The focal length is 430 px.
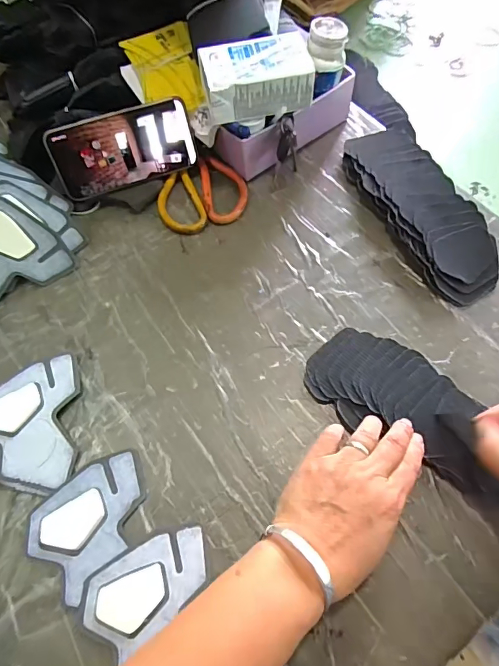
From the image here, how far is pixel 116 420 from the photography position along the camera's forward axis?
0.406 m

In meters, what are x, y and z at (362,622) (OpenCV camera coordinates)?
(0.084, 0.216, 0.321)

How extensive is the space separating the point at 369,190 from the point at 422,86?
10.99 inches

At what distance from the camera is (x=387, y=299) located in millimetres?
442

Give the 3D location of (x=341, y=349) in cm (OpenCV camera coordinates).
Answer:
(8.9, 1.6, 41.4)

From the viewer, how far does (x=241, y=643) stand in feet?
0.782

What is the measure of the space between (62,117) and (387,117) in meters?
0.397

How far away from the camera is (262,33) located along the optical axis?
453mm

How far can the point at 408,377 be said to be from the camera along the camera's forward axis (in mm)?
388

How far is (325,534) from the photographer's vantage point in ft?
0.926

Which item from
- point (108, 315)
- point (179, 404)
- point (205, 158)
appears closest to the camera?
point (179, 404)

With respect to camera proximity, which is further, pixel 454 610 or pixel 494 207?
pixel 494 207

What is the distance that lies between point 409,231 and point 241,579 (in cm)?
35.5

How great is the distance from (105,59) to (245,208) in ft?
0.849

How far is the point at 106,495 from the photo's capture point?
14.52 inches

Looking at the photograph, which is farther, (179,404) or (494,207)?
(494,207)

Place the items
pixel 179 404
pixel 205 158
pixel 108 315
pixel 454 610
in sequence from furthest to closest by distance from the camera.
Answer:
pixel 205 158 > pixel 108 315 > pixel 179 404 > pixel 454 610

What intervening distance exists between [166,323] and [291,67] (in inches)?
11.18

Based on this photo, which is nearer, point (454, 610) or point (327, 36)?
point (454, 610)

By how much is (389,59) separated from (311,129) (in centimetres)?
25.7

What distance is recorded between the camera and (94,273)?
47.9 cm

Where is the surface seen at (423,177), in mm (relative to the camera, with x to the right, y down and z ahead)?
(188, -168, 465)

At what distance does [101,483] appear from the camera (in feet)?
1.225
